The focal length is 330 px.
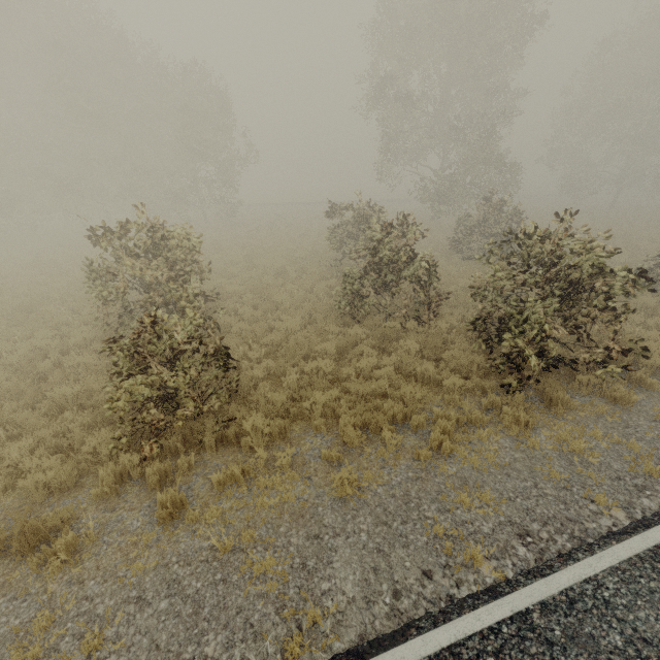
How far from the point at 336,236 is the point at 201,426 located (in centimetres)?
1047

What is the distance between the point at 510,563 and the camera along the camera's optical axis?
4242mm

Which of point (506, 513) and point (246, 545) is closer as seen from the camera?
point (246, 545)

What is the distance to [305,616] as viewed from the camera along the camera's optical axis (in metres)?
3.80

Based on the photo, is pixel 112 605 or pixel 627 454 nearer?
pixel 112 605

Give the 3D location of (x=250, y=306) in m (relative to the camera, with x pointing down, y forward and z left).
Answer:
(-0.82, 11.68, 2.83)

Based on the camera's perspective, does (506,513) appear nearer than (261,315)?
Yes

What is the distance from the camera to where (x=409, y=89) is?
982 inches

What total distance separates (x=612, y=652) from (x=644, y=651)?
32cm

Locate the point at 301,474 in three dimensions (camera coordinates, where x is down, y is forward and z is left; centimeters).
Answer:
(245, 558, 48)

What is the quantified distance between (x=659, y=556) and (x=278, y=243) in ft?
69.6

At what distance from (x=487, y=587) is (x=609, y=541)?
6.19 ft

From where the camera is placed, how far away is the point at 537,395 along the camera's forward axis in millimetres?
7246

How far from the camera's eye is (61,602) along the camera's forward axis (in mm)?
3914

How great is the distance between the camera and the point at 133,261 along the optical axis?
327 inches

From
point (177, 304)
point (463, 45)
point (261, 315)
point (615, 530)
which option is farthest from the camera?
point (463, 45)

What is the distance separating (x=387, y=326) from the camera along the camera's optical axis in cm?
954

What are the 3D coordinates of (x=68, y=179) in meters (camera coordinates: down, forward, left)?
(-11.01, 24.22, 19.19)

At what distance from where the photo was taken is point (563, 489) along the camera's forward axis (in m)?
5.25

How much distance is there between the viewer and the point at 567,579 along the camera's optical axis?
13.0ft

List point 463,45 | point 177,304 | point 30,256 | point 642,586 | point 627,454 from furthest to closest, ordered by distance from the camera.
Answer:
point 463,45
point 30,256
point 177,304
point 627,454
point 642,586

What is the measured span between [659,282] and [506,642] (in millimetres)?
16532

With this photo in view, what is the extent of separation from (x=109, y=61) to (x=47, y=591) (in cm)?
3142
